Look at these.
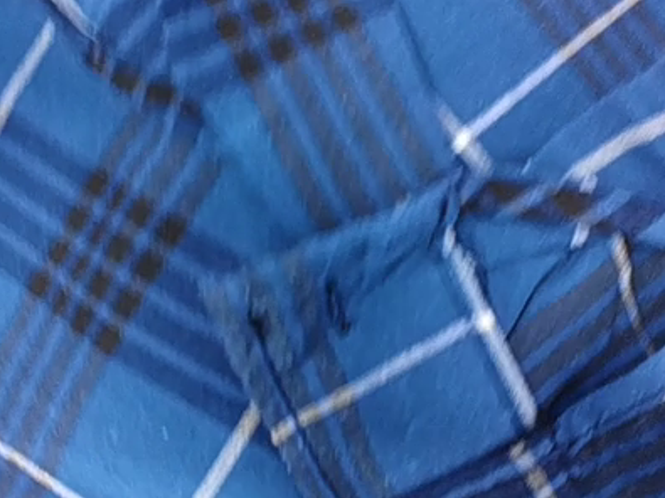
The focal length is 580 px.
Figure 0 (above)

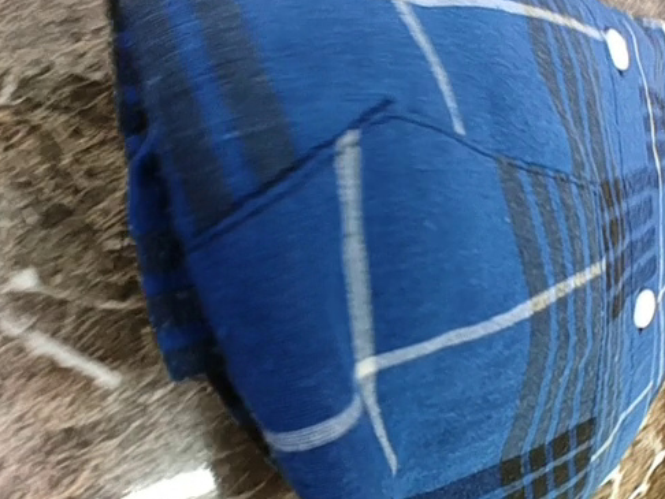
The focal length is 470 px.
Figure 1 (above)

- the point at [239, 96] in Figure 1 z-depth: 2.9 in
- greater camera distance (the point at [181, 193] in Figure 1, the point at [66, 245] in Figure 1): the point at [66, 245] in Figure 1
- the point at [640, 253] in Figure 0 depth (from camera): 4.8 in
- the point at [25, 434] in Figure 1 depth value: 4.6 in
